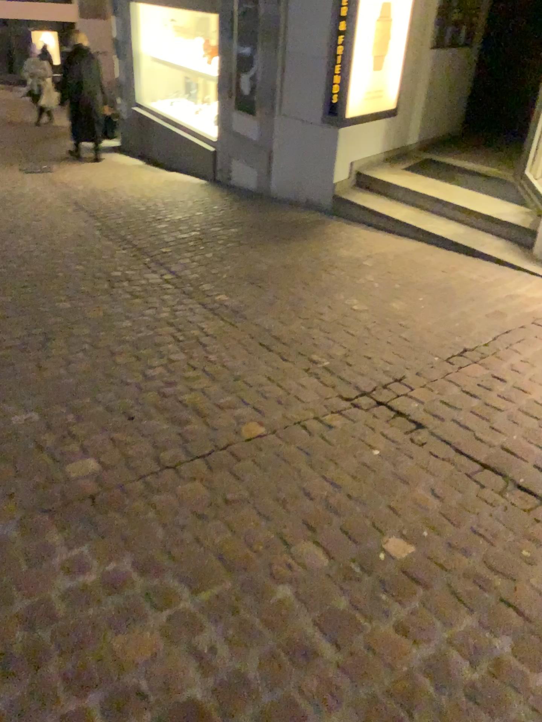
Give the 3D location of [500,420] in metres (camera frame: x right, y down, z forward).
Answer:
(0.92, 0.27, 2.39)

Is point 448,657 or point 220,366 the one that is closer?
point 448,657

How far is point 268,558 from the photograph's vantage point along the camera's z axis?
5.42ft

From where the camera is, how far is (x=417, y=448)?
2225 millimetres

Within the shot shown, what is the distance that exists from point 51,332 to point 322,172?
2.85m

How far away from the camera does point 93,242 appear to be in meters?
4.65

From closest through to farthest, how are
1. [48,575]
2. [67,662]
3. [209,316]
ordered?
[67,662] < [48,575] < [209,316]

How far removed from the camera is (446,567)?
5.50ft

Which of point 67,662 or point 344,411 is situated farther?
point 344,411

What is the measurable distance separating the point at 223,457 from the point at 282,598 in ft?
2.15

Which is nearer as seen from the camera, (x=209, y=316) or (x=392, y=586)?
(x=392, y=586)

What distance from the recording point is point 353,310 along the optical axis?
338 cm

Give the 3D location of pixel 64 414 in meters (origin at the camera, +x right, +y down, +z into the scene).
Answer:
(-0.79, 0.24, 2.31)

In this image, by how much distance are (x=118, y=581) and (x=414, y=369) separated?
170cm

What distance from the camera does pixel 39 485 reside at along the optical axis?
1.90 metres

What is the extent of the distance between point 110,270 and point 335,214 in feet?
6.50

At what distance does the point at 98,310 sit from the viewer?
10.9 ft

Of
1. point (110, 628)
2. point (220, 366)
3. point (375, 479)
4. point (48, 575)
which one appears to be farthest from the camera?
point (220, 366)

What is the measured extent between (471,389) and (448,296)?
108 cm

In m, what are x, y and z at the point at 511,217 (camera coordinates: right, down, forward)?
(1.73, -0.98, 4.30)

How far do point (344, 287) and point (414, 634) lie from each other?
2.47 metres

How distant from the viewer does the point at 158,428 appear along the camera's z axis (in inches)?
88.7

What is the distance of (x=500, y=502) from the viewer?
1.95m
